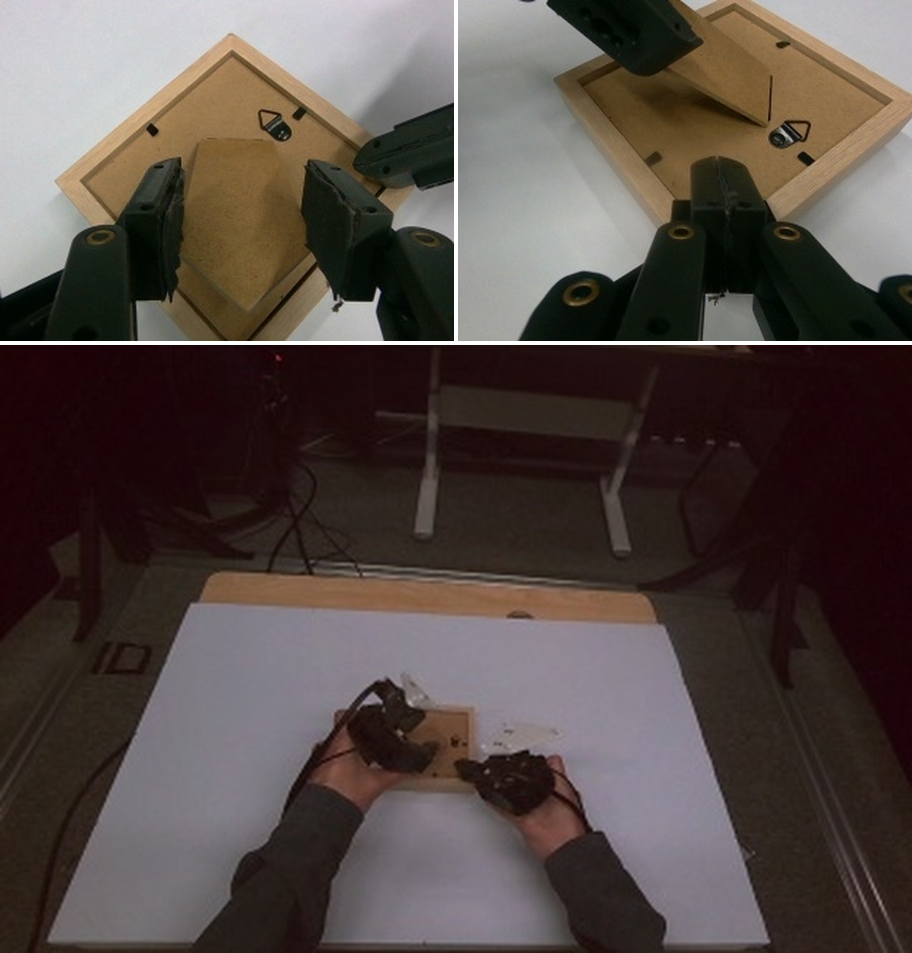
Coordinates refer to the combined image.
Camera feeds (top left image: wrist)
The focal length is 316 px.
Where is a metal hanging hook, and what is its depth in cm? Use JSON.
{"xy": [274, 123], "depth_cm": 15.3}
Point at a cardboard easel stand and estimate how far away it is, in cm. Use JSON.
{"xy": [237, 211], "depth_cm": 10.1}
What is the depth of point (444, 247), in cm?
6.4
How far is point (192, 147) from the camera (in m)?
0.153
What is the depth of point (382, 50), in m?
0.198
